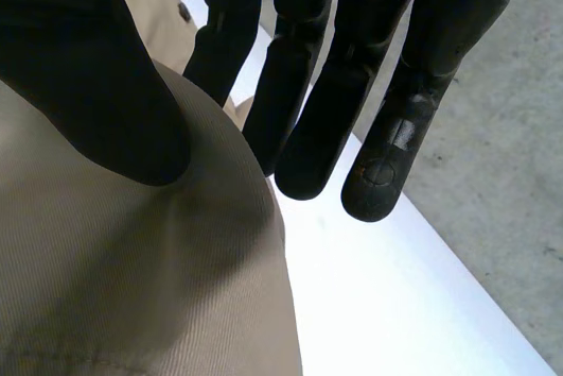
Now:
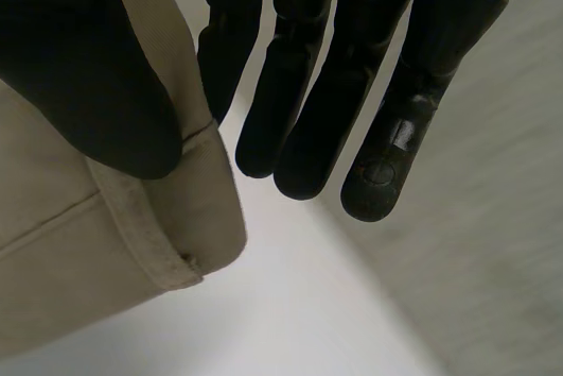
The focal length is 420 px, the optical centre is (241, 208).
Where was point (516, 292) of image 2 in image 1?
[549, 207]
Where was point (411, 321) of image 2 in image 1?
[450, 241]
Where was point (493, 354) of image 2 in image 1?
[527, 264]
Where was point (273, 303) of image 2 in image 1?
[345, 217]
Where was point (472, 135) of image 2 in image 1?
[506, 64]
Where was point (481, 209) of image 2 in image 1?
[516, 133]
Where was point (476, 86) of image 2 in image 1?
[511, 16]
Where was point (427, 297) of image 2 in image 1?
[465, 219]
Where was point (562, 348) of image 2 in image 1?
out of view
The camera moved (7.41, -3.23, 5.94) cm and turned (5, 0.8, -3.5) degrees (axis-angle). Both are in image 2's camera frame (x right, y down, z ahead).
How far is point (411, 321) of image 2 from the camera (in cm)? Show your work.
Same point in image 1: (450, 241)
Lens distortion: small
Without the rotation = (450, 241) rotated by (-5, -0.8, 3.5) degrees = (442, 291)
Disparity in x = 442 - 411 = 31 px
Pixels from centre = 442 - 241 = 201 px
Depth = (focal length * move right - pixels from centre * move ahead) / disparity = (420 * 7.41 - 201 * 5.94) / 31 = (3112.2 - 1193.94) / 31 = 1918.26 / 31 = 61.9 cm
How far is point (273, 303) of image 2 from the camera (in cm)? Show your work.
Same point in image 1: (345, 217)
Lens distortion: small
Without the rotation = (345, 217) rotated by (-5, -0.8, 3.5) degrees = (338, 260)
Disparity in x = 338 - 273 = 65 px
Pixels from centre = 338 - 241 = 97 px
Depth = (focal length * move right - pixels from centre * move ahead) / disparity = (420 * 7.41 - 97 * 5.94) / 65 = (3112.2 - 576.18) / 65 = 2536.02 / 65 = 39.0 cm
